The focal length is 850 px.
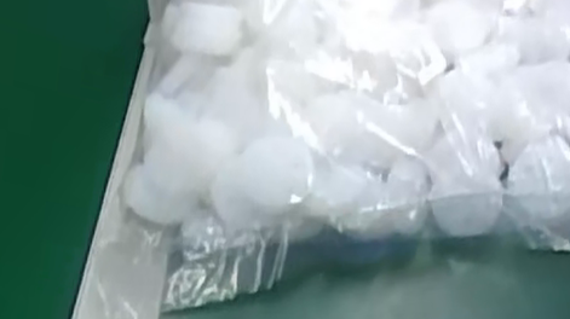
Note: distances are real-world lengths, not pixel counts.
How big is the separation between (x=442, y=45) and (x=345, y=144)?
98 millimetres

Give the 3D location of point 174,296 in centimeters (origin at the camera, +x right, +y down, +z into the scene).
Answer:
(-5.0, 6.4, 41.6)

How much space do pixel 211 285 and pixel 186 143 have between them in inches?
2.96

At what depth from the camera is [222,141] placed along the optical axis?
0.445 m

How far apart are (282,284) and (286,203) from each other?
3.9cm

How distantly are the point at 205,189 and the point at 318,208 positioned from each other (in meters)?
0.059

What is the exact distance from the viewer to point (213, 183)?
43.4cm

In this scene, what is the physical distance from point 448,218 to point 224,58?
0.155m

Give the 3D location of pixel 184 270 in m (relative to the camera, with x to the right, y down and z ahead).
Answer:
(-0.046, 0.052, 0.416)

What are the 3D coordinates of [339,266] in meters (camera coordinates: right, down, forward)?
(0.027, 0.053, 0.430)

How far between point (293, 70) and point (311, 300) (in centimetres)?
11.8

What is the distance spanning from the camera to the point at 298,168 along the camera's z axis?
1.386ft

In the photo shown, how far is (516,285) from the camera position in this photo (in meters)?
0.426

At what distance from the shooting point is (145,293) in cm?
41.2

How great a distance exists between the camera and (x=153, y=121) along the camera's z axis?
1.491ft

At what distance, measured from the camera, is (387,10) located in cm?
49.1

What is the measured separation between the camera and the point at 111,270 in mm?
414

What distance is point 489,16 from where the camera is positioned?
1.671ft
